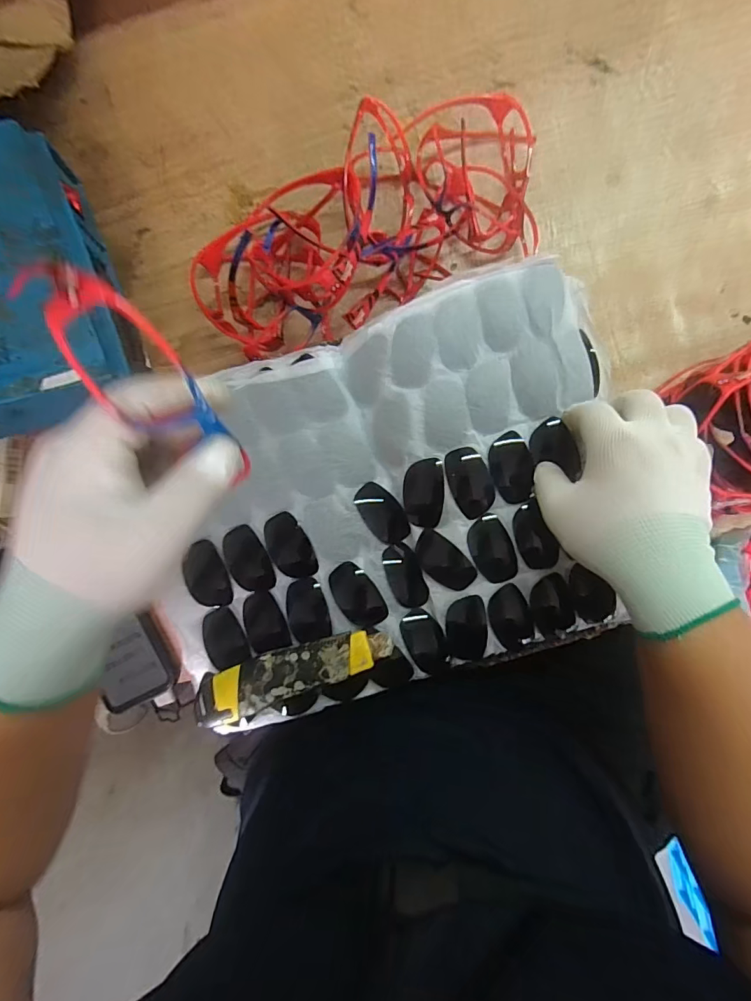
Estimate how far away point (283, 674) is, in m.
0.353
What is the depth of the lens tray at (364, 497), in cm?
37.7
